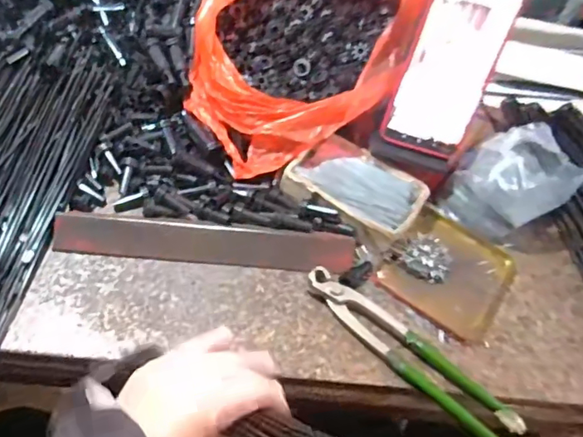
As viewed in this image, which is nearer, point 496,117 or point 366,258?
point 366,258

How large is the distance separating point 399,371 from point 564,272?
0.23 metres

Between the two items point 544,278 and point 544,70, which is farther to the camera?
point 544,70

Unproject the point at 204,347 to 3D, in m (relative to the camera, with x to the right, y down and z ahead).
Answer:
(-0.057, 0.081, 0.342)

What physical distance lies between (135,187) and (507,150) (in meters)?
0.37

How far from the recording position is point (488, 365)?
20.52 inches

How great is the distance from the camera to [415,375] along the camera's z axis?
0.49 metres

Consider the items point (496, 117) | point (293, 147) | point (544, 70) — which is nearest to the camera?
point (293, 147)

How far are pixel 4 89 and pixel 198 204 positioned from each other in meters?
0.27

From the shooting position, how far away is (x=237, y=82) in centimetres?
55.3

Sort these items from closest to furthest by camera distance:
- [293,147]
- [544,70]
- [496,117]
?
[293,147] → [496,117] → [544,70]

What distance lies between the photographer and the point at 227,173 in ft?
1.92

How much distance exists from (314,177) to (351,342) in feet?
0.56

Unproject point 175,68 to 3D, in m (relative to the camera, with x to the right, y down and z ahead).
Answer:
(-0.135, -0.171, 0.600)

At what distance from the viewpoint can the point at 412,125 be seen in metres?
0.58

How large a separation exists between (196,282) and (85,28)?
1.197 feet

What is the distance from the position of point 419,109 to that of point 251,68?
18.0 cm

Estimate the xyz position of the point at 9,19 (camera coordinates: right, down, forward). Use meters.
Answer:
(-0.358, -0.254, 0.626)

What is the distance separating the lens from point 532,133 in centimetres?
62.4

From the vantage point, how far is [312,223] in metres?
0.55

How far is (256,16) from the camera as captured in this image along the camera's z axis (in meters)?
0.63

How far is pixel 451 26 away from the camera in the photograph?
0.56 m

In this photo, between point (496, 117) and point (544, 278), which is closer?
point (544, 278)
